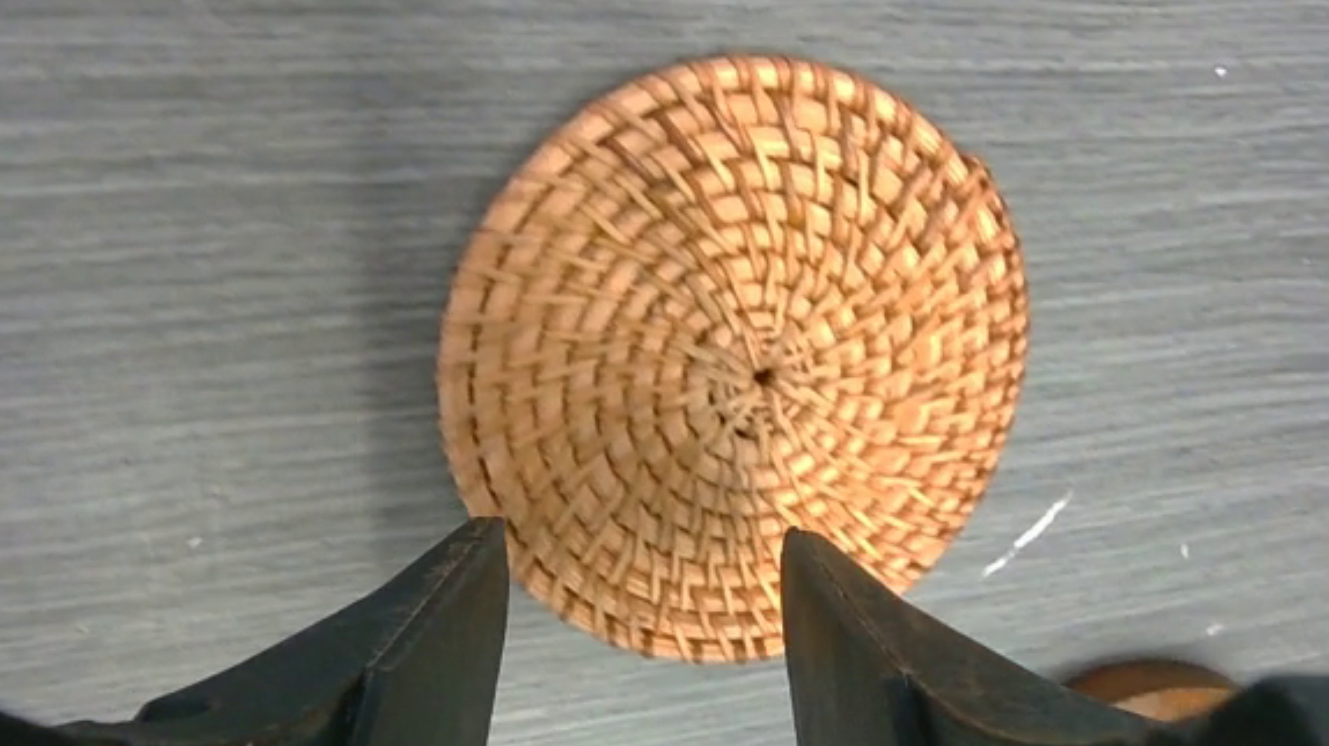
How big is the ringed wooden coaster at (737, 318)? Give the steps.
Actual span: about 10.4 cm
Edges: (540, 599), (924, 118)
Span in pixels = sqrt((924 - 540)^2 + (599 - 118)^2) = 615 px
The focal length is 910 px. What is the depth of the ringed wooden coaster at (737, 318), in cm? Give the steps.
Depth = focal length * actual span / span in pixels = 910 * 10.4 / 615 = 15.4 cm
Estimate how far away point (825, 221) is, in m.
0.150
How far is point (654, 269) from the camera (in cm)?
14.6
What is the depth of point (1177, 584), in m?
0.201
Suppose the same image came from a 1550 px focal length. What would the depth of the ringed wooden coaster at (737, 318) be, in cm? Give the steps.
Depth = focal length * actual span / span in pixels = 1550 * 10.4 / 615 = 26.2 cm
